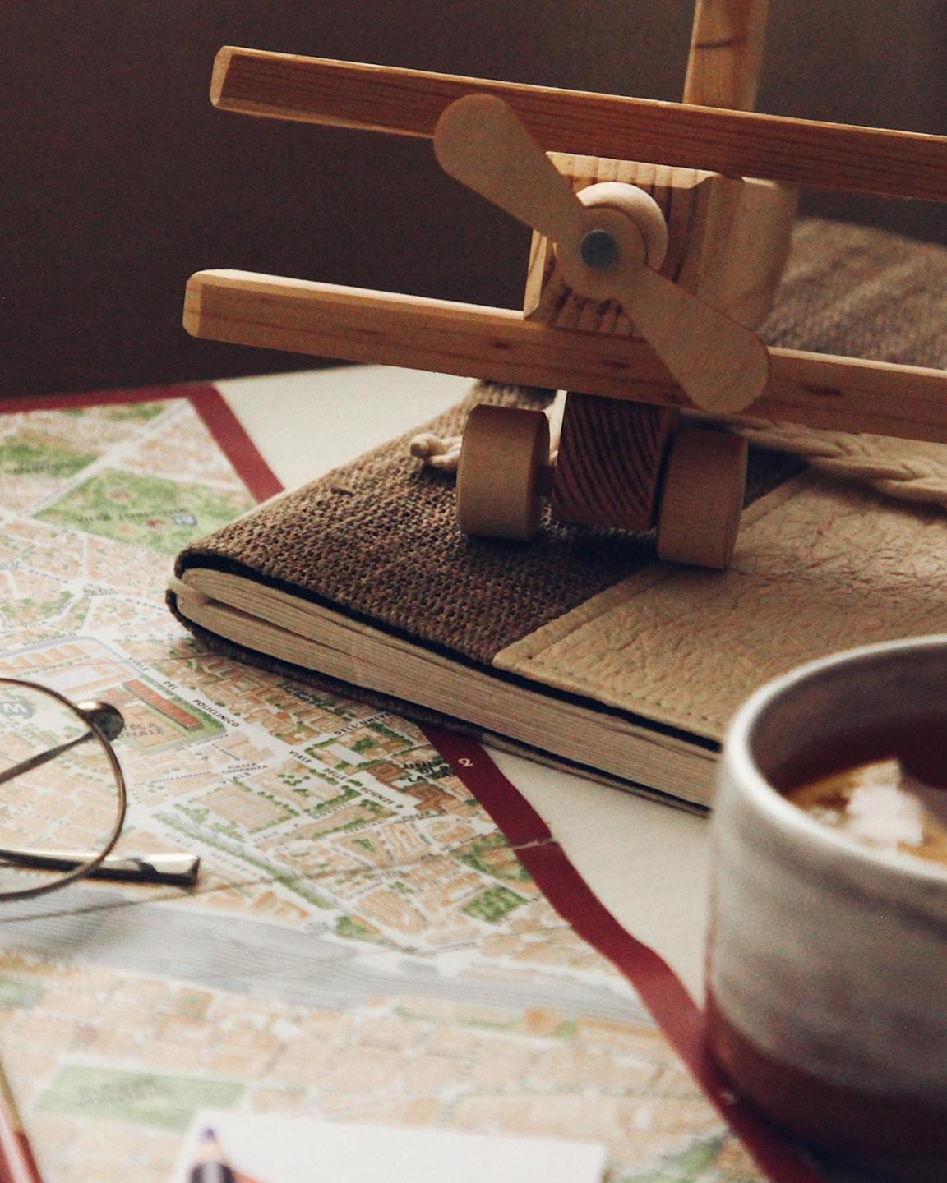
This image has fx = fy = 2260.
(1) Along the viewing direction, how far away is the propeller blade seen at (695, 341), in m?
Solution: 0.436 m
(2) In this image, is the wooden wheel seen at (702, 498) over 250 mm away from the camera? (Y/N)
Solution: Y
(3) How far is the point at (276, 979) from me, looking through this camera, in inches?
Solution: 15.1 in
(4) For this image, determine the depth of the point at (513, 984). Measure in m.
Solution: 0.384 m
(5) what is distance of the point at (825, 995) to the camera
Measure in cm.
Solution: 33.7 cm
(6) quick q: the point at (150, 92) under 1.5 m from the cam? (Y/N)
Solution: Y
